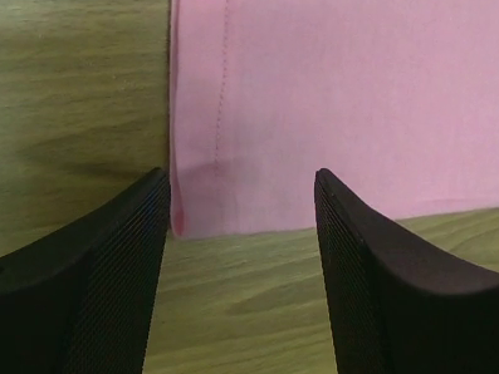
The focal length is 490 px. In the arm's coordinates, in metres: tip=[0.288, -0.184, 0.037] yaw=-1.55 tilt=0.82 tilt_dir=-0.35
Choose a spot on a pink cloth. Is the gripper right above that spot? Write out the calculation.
Pink cloth: pixel (416, 4)
Going straight down, the gripper lands at: (216, 157)
Offset right in the picture ≈ 0.083 m
Offset up in the picture ≈ 0.055 m
Picture right, in the arm's axes = (cos(yaw), sin(yaw)) = (cos(-1.55), sin(-1.55)) = (0.021, -1.000)
Picture up, in the arm's axes = (-sin(yaw), cos(yaw)) = (1.000, 0.021)
Move = offset right × picture right + offset up × picture up = 0.083 × (0.021, -1.000) + 0.055 × (1.000, 0.021) = (0.057, -0.082) m
Goal = tip + move = (0.288, -0.184) + (0.057, -0.082) = (0.345, -0.266) m
Length of the move = √(0.057² + (-0.082)²) = 0.100 m
Lined up (within 0.02 m)? 0.100 ≥ 0.02, so no
